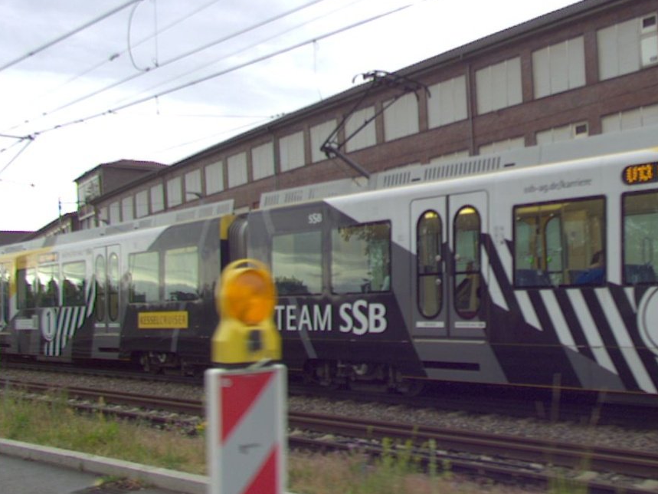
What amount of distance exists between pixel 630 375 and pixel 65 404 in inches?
291

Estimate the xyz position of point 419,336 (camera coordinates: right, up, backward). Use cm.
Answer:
(141, -134, -1172)

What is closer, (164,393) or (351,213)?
(351,213)

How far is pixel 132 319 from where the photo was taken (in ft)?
61.9

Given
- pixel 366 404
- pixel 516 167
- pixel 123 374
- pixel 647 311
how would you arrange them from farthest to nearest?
pixel 123 374
pixel 366 404
pixel 516 167
pixel 647 311

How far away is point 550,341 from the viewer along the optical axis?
994 cm

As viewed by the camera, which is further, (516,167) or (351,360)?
(351,360)

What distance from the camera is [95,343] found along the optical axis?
66.7 feet

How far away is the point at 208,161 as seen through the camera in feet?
229

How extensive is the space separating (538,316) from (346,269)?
435 cm

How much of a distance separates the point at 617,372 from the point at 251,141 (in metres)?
55.9

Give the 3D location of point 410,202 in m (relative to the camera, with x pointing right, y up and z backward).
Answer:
(1.30, 0.67, -11.99)

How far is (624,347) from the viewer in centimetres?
908

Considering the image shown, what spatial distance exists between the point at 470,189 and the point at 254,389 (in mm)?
6085

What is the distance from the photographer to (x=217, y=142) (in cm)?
6704

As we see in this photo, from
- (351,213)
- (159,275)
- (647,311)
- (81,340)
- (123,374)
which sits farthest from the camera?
(81,340)

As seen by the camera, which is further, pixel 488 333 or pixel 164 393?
pixel 164 393

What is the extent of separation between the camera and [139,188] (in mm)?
82819

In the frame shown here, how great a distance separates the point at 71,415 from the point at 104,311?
1005 centimetres

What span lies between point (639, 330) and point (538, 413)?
2.11 meters

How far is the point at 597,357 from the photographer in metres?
9.21

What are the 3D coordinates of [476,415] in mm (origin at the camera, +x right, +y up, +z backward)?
(1971, -2179, -9924)

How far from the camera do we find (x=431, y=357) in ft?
39.6
